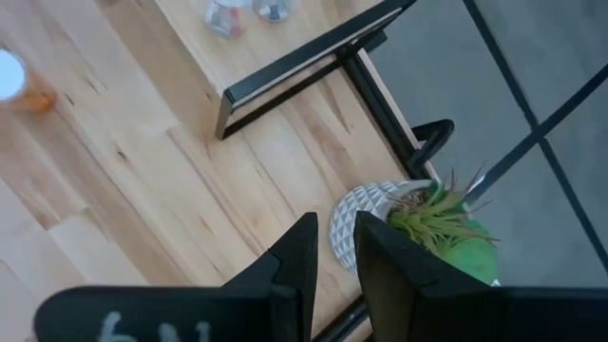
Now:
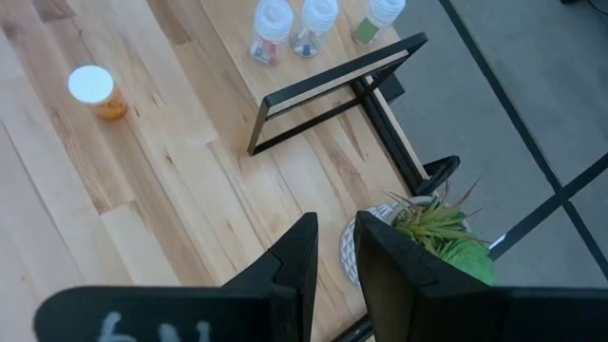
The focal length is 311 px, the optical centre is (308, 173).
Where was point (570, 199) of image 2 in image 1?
[545, 137]
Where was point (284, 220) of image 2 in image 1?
[266, 210]
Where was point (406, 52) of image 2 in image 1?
[399, 9]
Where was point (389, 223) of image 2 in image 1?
[385, 215]
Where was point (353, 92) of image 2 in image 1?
[334, 54]
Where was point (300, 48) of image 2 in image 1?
[267, 10]
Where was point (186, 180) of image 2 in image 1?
[146, 177]
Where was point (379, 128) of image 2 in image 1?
[364, 94]
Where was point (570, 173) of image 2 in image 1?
[546, 110]
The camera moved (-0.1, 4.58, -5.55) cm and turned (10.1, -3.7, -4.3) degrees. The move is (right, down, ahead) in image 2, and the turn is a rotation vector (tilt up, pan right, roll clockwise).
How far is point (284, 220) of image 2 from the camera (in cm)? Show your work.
In image 1: (266, 210)
Lens distortion: small
Corrected for the turn = (266, 210) rotated by (-10.1, 3.7, 4.3) degrees = (280, 264)
Disparity in y = 264 − 220 = 44 px
Pixels from centre = 264 − 173 = 91 px
Depth = (focal length × move down − pixels from centre × move ahead) / disparity = (311 × 4.58 − 91 × (-5.55)) / 44 = (1424.38 − (-505.05)) / 44 = 1929.43 / 44 = 43.9 cm
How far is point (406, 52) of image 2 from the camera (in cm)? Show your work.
In image 1: (399, 9)
Lens distortion: small
Corrected for the turn = (399, 9) rotated by (-10.1, 3.7, 4.3) degrees = (424, 78)
Disparity in y = 78 − 52 = 26 px
Pixels from centre = 78 − 173 = -95 px
Depth = (focal length × move down − pixels from centre × move ahead) / disparity = (311 × 4.58 − (-95) × (-5.55)) / 26 = (1424.38 − 527.25) / 26 = 897.13 / 26 = 34.5 cm
